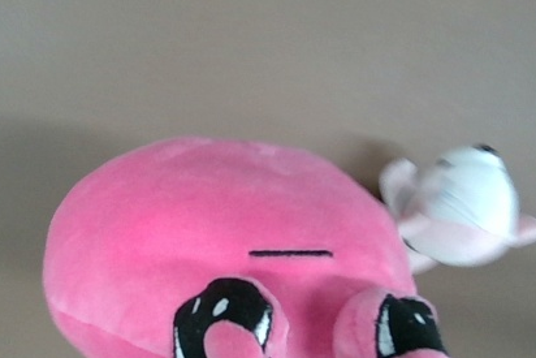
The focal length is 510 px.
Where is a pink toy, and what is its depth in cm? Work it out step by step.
Pixel: (228, 254)
Endpoints: (48, 237), (435, 319)
Size in the image = √((435 - 48)² + (319 - 237)²) = 396 px
Real size ≈ 15.0 cm
Depth = focal length · real size / size in the image = 510 · 15.0 / 396 = 19.3 cm
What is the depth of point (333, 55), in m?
0.542
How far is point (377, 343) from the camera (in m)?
0.162
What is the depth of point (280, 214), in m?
0.195
